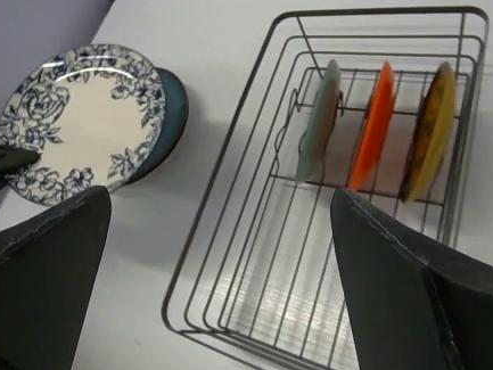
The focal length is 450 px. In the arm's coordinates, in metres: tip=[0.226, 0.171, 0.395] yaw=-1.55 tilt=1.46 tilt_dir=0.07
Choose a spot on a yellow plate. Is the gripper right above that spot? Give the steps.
Yellow plate: at (426, 166)
Spot straight below the gripper: (395, 352)
Offset right in the image ~ 0.069 m
Offset up in the image ~ 0.139 m
Image right, in the arm's axes = (cos(yaw), sin(yaw)) = (cos(-1.55), sin(-1.55)) = (0.021, -1.000)
Image up, in the arm's axes = (-sin(yaw), cos(yaw)) = (1.000, 0.021)
Move = offset right * image right + offset up * image up = 0.069 * (0.021, -1.000) + 0.139 * (1.000, 0.021) = (0.140, -0.066) m
Goal = tip + move = (0.226, 0.171) + (0.140, -0.066) = (0.366, 0.105) m
Length of the move = sqrt(0.140**2 + (-0.066)**2) = 0.155 m
Lined up (within 0.02 m)? 0.155 >= 0.02, so no
